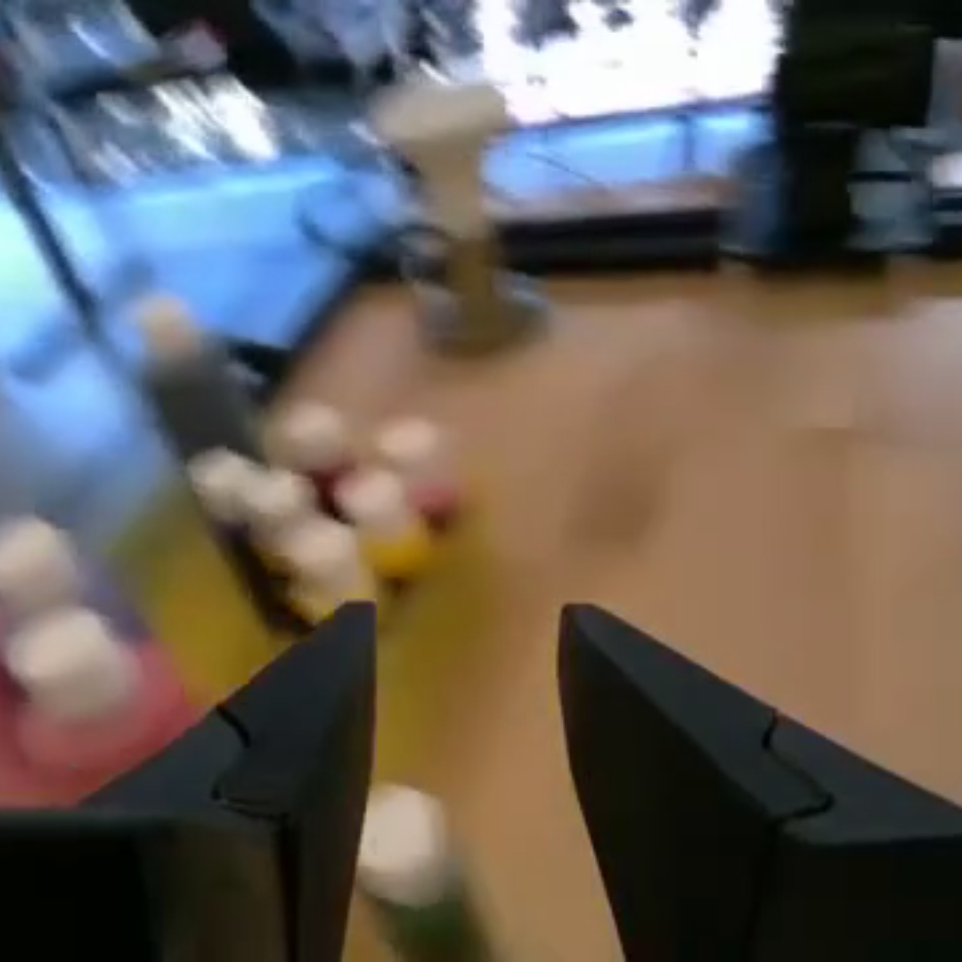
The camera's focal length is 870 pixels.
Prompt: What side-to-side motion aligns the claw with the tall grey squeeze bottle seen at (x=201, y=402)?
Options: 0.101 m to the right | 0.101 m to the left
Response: 0.101 m to the left

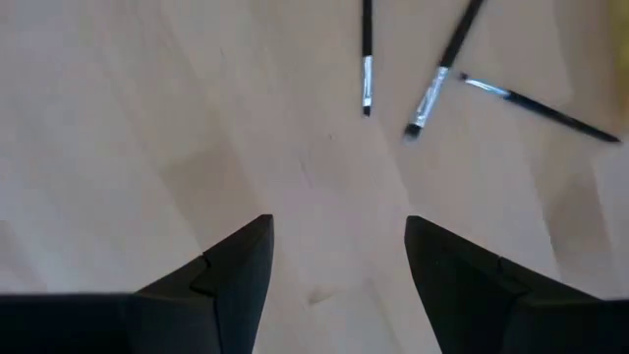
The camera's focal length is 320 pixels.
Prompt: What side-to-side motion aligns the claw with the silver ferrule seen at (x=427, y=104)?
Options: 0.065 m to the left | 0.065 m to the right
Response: 0.065 m to the right

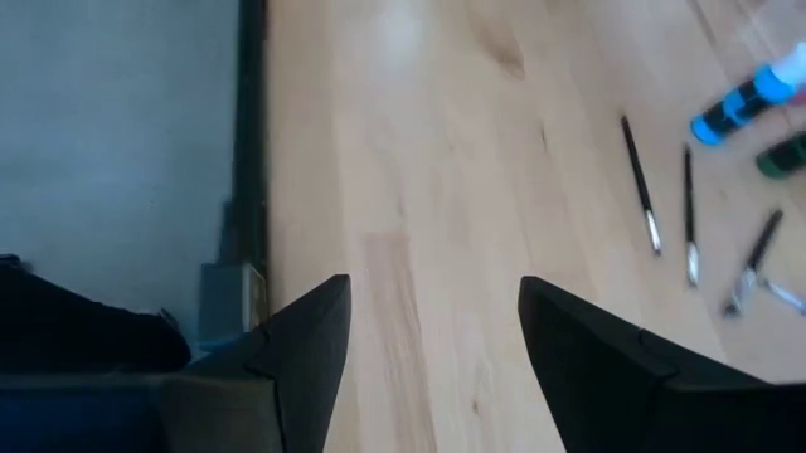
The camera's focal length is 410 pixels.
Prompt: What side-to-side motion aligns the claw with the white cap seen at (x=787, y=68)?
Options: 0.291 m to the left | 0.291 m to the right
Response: 0.291 m to the right

